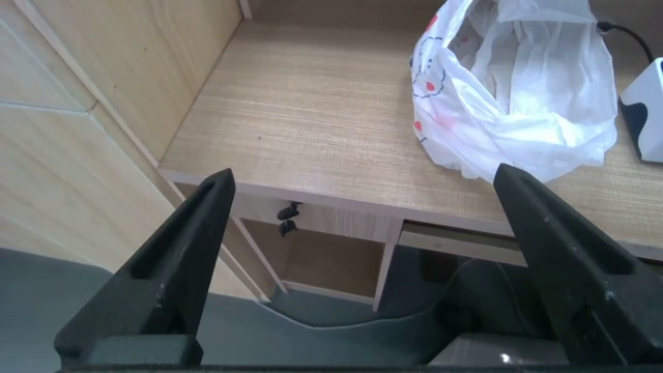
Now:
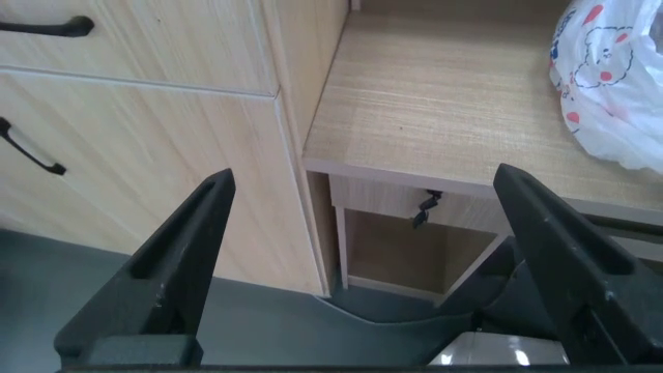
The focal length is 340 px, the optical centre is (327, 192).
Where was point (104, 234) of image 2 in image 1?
[35, 241]
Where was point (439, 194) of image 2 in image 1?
[296, 204]
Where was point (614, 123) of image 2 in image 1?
[445, 133]
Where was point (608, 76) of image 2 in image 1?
[431, 86]
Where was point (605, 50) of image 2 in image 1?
[430, 60]
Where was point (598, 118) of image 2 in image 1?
[433, 128]
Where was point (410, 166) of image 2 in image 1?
[258, 176]
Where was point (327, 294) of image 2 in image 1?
[265, 299]
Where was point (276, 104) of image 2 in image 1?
[92, 118]
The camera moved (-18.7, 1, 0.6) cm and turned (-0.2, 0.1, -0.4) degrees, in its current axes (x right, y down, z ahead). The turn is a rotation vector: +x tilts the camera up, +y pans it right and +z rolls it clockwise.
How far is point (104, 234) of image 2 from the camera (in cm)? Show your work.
In image 1: (35, 241)
Lens distortion: small
Without the rotation = (35, 241) rotated by (0.2, -0.1, 0.4) degrees = (34, 238)
Parallax in x = 34 - 104 = -70 px
Pixels from centre = 34 - 327 = -293 px
Depth = (focal length * move right - pixels from centre * move ahead) / parallax = (340 * (-18.7) - (-293) * 0.6) / (-70) = (-6358 - (-175.8)) / (-70) = -6182.2 / (-70) = 88.3 cm
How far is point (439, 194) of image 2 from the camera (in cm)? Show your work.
In image 1: (296, 204)
Lens distortion: small
Without the rotation = (296, 204) rotated by (0.2, -0.1, 0.4) degrees = (295, 203)
Parallax in x = 295 - 439 = -144 px
Pixels from centre = 295 - 327 = -32 px
Depth = (focal length * move right - pixels from centre * move ahead) / parallax = (340 * (-18.7) - (-32) * 0.6) / (-144) = (-6358 - (-19.2)) / (-144) = -6338.8 / (-144) = 44.0 cm
